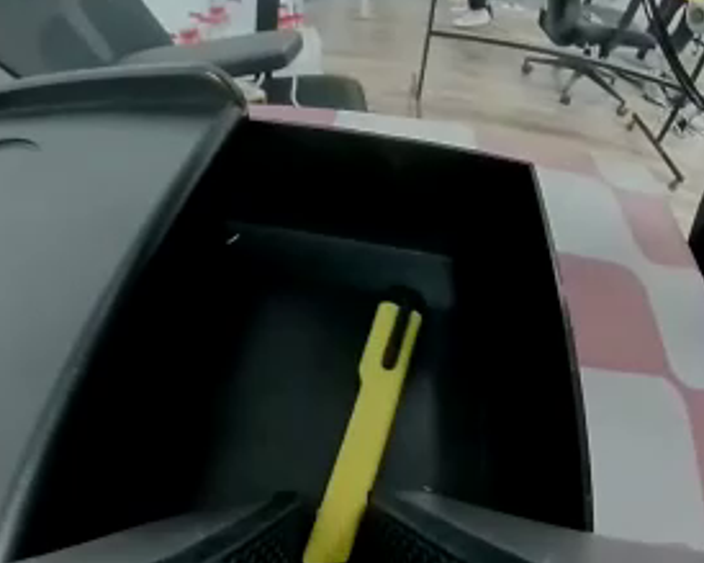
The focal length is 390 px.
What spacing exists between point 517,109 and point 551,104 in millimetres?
220

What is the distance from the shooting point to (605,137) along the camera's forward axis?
1587 millimetres

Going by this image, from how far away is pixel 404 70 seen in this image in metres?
1.895

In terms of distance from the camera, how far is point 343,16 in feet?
7.955

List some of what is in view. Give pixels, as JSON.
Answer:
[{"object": "box", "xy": [384, 176]}]

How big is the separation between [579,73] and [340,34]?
141.9 cm

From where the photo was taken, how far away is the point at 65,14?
1.819 feet

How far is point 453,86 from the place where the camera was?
1.834 metres

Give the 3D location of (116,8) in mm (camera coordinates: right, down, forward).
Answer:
(-514, -614, 678)

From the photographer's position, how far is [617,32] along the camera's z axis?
1.489m

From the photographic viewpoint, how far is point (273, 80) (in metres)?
0.933

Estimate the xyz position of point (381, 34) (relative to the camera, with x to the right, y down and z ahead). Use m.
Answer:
(0.195, -1.545, 2.201)

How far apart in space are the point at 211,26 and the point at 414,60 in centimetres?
124.3

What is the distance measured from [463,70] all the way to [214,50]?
1935mm

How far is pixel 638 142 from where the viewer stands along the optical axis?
157.0cm
